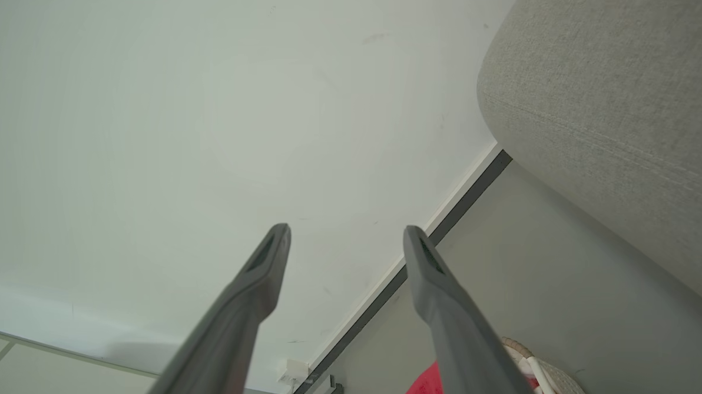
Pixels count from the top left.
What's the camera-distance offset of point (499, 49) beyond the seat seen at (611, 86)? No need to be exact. 14 centimeters
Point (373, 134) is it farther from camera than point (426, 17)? Yes
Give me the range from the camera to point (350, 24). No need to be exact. 53 centimeters
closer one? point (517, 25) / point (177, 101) Point (517, 25)
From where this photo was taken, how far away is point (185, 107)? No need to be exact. 58 centimeters
